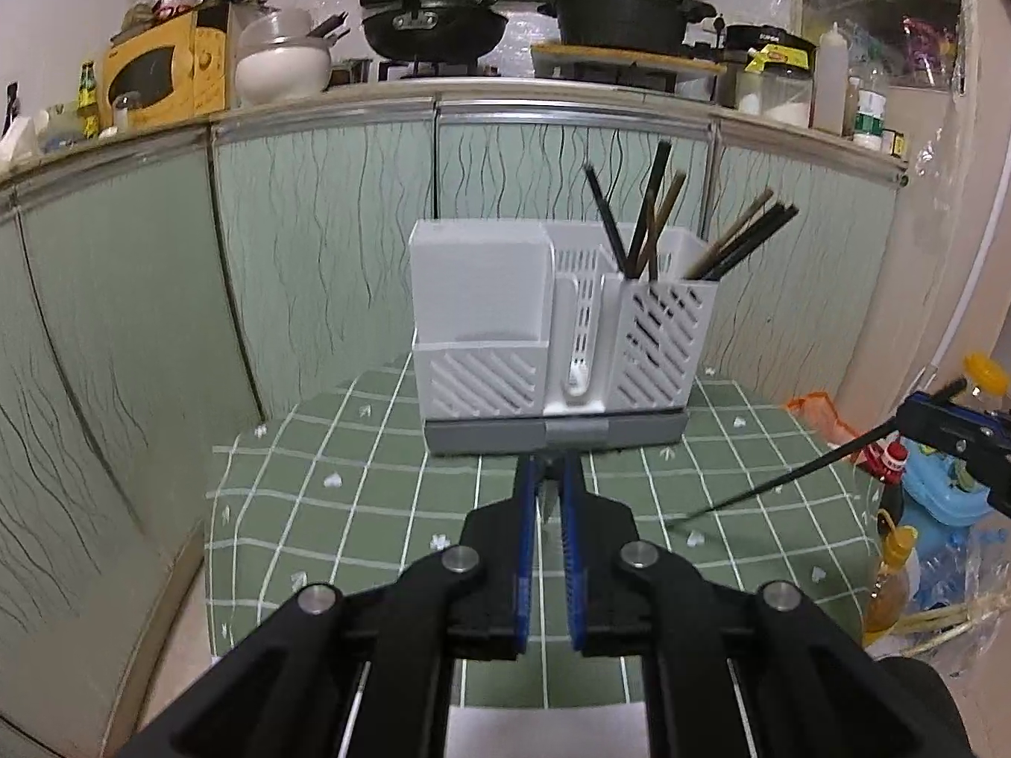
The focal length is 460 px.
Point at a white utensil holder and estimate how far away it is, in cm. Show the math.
Pixel: (565, 337)
Edge pixels: (416, 321), (711, 312)
Size in the image = sqrt((711 - 416)**2 + (321 - 312)**2) = 295 px
True size ~ 23.7 cm
Depth = focal length * true size / size in the image = 460 * 23.7 / 295 = 37.0 cm
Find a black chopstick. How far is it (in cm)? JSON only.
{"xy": [764, 232], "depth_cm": 30.5}
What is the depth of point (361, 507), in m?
0.328
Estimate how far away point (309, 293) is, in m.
0.785
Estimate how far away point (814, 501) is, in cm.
35.4
